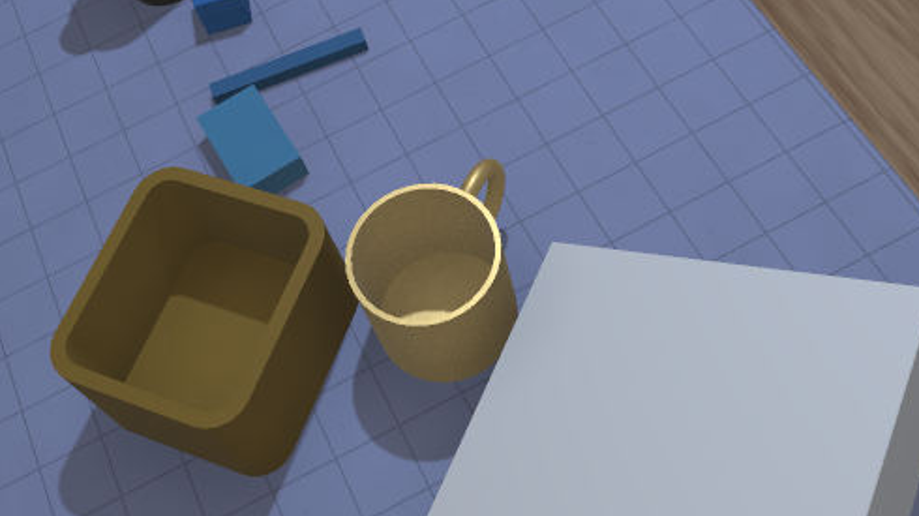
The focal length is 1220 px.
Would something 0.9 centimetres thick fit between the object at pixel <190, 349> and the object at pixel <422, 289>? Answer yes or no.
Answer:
Yes
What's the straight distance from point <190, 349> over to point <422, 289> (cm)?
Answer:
13.6 centimetres
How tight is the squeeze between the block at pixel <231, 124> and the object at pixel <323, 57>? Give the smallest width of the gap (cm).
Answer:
1.0 centimetres
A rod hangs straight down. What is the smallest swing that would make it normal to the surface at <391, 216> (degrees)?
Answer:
90°
